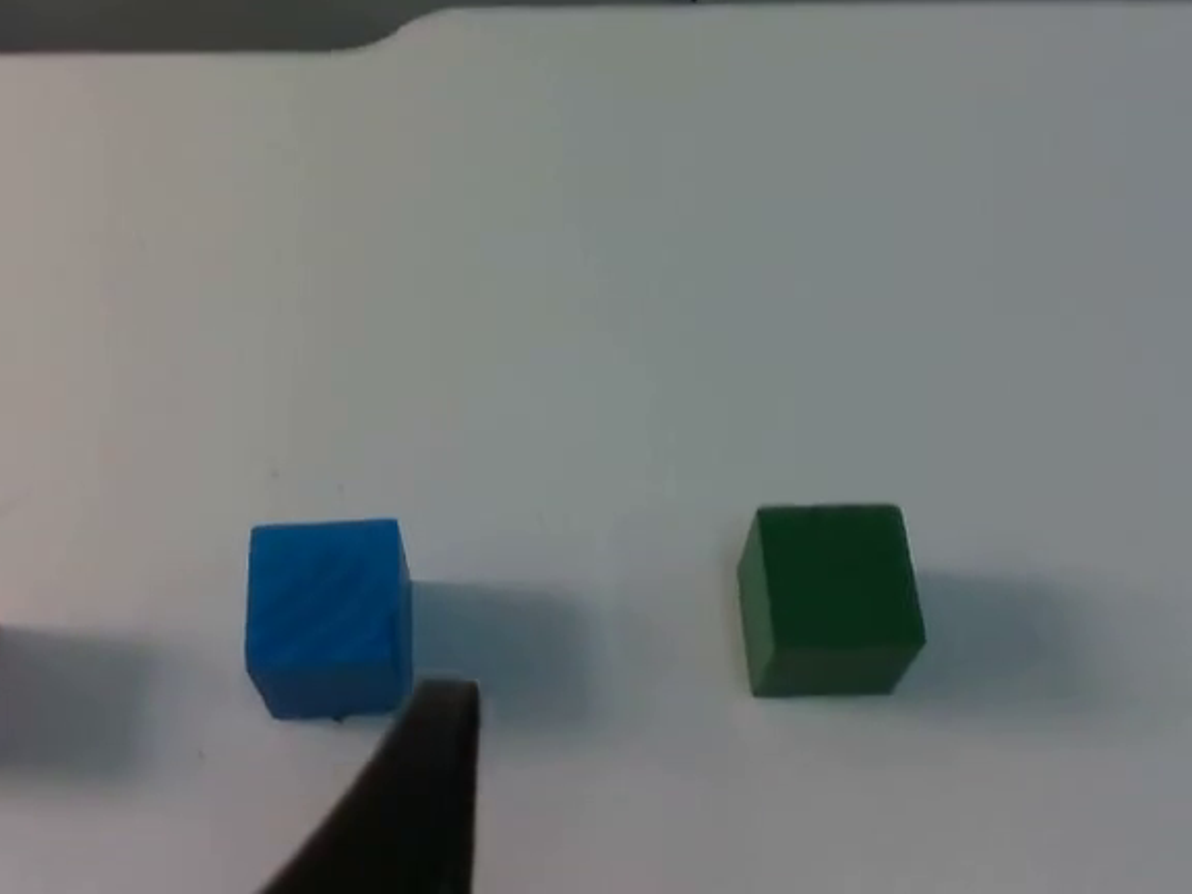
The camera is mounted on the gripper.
If a tool must reach the green cube at (x=826, y=582) from the side not facing the blue cube at (x=330, y=584), is that left or right, from the camera's view?
A. right
B. left
=> A
Which direction, right or left from the camera's perspective, does the green cube at (x=826, y=582) travel if someone pushes it directly away from the blue cube at (x=330, y=584)?
A. left
B. right
=> B
